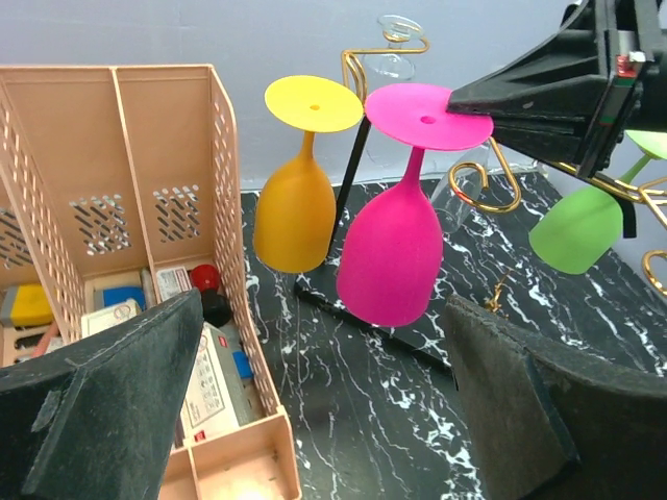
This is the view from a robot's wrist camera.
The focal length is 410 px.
Along the camera's viewing axis, pixel 236,338 is 45.3 cm out.
Relative to the camera, pixel 78,206 sits at a depth of 41.2 cm.
The depth of pixel 360,259 is 30.3 cm.
The actual distance between pixel 236,338 and pixel 129,19 is close to 39.0 cm.
Of pixel 50,428 and pixel 149,456, the shallower in depth is pixel 50,428.
The estimated depth of pixel 328,332 from the camera is 52.2 cm.
Going straight from pixel 149,456 to pixel 328,332 covers 42.2 cm.
